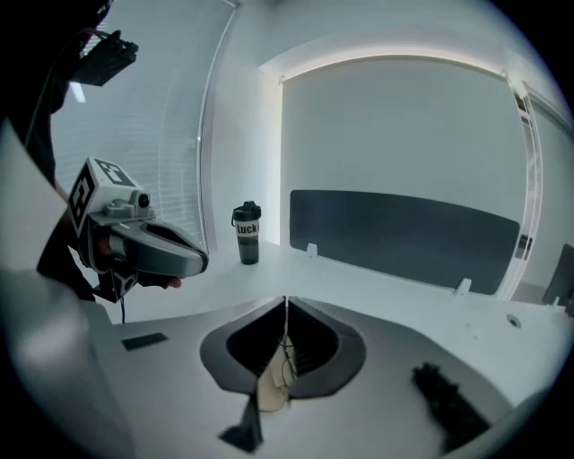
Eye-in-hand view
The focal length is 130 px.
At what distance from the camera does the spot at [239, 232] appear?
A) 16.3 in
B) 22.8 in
A
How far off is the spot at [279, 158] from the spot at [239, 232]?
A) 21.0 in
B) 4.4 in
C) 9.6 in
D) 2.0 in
A
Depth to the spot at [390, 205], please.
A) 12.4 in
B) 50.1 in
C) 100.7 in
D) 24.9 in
A
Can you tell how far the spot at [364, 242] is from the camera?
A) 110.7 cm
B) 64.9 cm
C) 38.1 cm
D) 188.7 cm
C
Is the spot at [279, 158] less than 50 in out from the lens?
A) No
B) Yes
B
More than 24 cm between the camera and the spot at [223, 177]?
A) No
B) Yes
B
